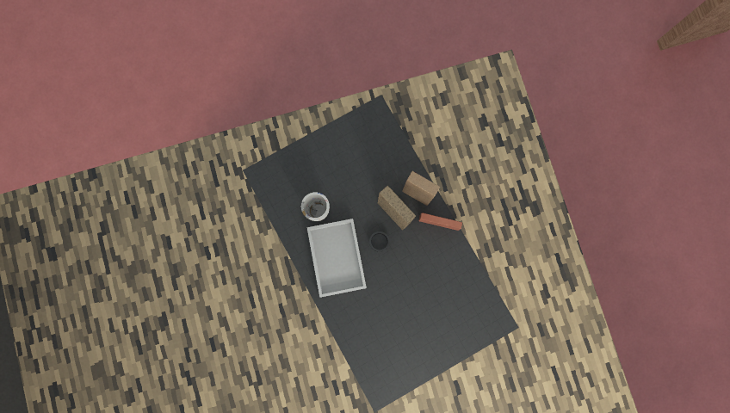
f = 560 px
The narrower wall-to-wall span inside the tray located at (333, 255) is 8.6 cm.
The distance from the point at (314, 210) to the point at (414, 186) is 23.3 cm.
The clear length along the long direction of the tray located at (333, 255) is 13.5 cm.
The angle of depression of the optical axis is 82 deg.
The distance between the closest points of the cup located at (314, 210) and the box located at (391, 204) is 9.9 cm.
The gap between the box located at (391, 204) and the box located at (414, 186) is 3.4 cm.
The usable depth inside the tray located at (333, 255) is 2.1 cm.
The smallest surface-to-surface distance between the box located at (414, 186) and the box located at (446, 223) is 2.3 cm.
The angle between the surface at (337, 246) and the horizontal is 0 deg.
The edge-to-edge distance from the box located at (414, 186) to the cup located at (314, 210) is 15.5 cm.
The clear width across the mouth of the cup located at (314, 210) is 4.6 cm.
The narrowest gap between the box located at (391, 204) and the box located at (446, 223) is 1.9 cm.
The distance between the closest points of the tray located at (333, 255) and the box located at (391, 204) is 6.3 cm.
